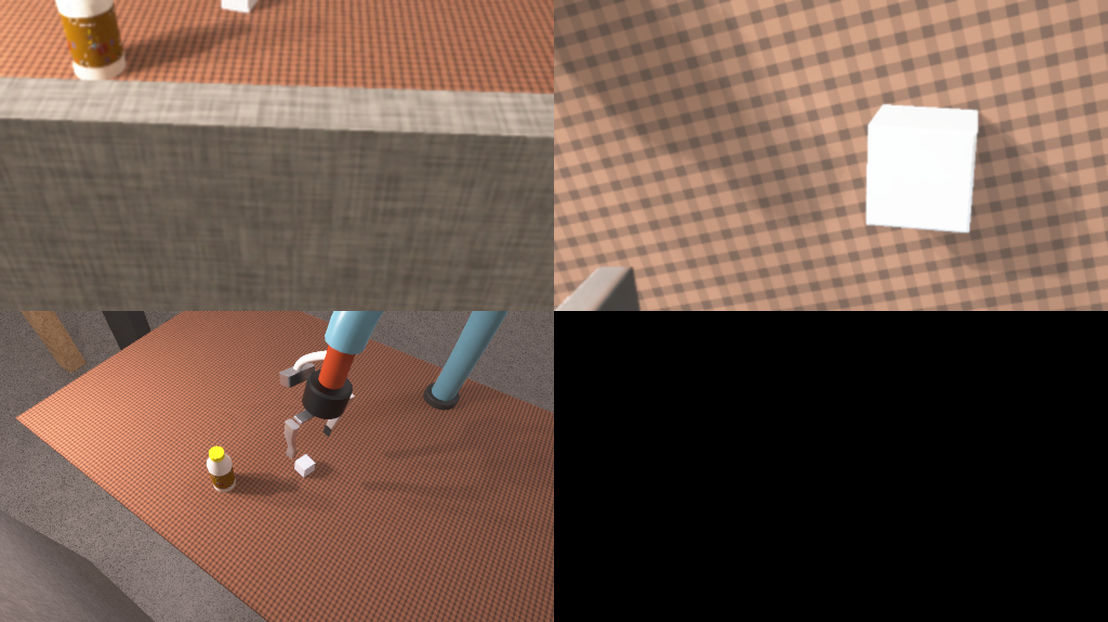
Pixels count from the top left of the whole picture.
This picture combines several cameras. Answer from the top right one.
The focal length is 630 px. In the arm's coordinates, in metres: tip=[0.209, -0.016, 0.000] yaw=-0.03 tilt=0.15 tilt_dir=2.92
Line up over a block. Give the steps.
Block: pixel (921, 167)
Where the gripper would land: (916, 191)
Gap right in the image ≈ 0.002 m
Gap up in the image ≈ 0.008 m
Image right, in the arm's axes = (cos(yaw), sin(yaw)) = (cos(-0.03), sin(-0.03)) = (1.000, -0.030)
Image up, in the arm's axes = (-sin(yaw), cos(yaw)) = (0.030, 1.000)
Move = gap right × image right + gap up × image up = 0.002 × (1.000, -0.030) + 0.008 × (0.030, 1.000) = (0.002, 0.008) m
Goal = tip + move = (0.209, -0.016) + (0.002, 0.008) = (0.211, -0.008) m
Distance to move = √(0.002² + 0.008²) = 0.008 m
Lined up to begin with (within 0.02 m)? 0.008 < 0.02, so yes
